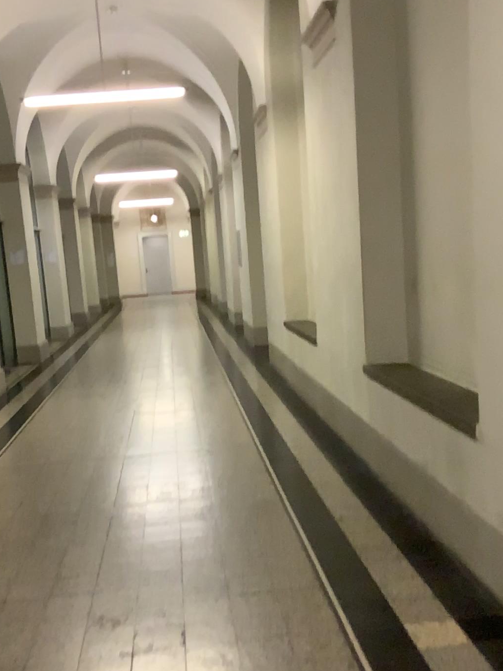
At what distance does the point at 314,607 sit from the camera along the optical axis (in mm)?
3213

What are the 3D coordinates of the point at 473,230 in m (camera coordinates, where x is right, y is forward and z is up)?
(0.87, 3.11, 0.41)

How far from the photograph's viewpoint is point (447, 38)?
3.95 meters

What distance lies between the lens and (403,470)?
4368 mm

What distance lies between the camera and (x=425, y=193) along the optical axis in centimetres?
456

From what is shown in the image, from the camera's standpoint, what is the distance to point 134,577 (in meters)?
3.61

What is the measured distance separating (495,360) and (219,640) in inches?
58.8

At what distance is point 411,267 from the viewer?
4.90 meters

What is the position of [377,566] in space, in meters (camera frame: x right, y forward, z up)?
(0.58, 3.58, -1.06)

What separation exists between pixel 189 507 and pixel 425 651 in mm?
2062

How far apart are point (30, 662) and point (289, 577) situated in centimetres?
119

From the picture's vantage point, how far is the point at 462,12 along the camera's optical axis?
346 cm

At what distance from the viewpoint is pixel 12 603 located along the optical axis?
11.2 feet

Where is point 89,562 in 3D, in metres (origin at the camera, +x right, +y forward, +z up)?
(-0.80, 3.82, -1.13)

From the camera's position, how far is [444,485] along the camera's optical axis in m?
3.78
